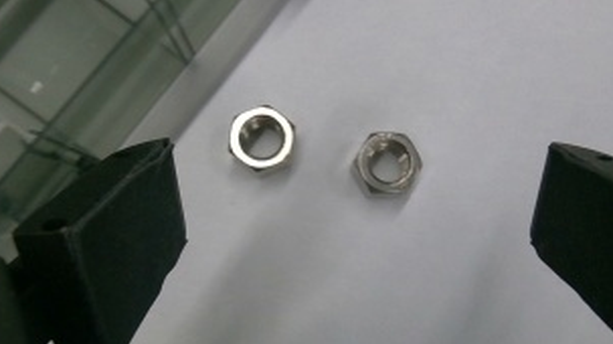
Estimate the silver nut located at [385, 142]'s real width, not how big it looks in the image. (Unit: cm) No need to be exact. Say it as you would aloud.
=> Two centimetres
